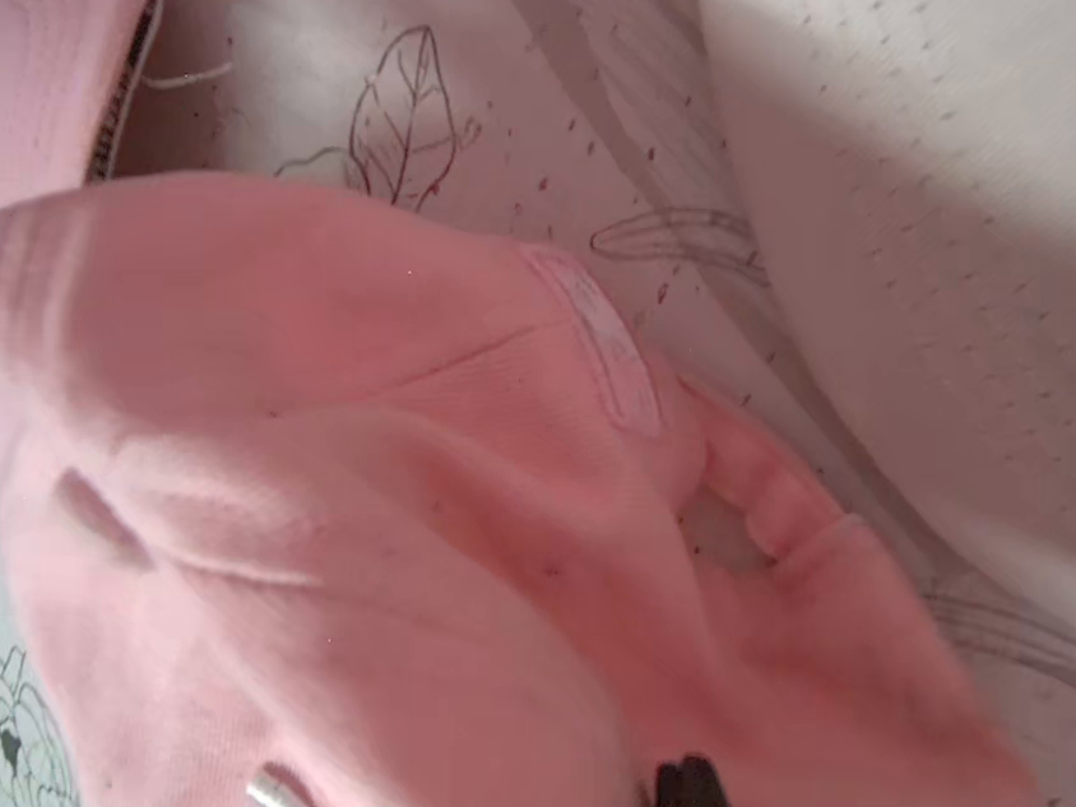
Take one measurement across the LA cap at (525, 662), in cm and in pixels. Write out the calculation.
Actual size ≈ 14.5 cm
Edges: (83, 799), (886, 551)
Size in the image = √((886 - 83)² + (799 - 551)²) = 840 px
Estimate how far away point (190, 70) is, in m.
0.216
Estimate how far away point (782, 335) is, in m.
0.146
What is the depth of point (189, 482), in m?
0.087
